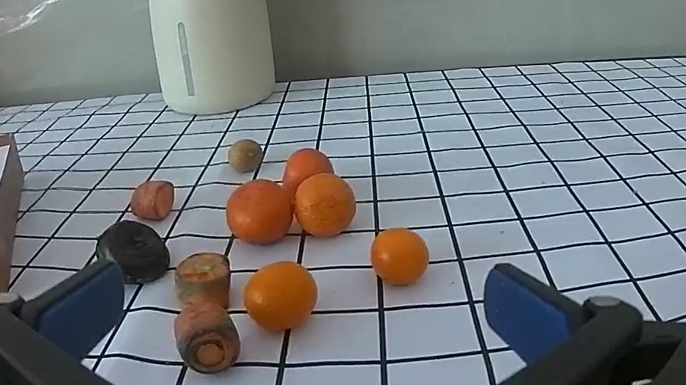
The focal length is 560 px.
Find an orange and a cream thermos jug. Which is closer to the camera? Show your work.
Orange: pixel (280, 294), depth ≈ 25.9 cm
Cream thermos jug: pixel (209, 17), depth ≈ 56.2 cm
Depths: 25.9 < 56.2
Answer: orange
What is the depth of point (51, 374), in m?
0.07
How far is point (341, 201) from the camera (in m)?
0.34
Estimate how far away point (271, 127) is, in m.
0.55
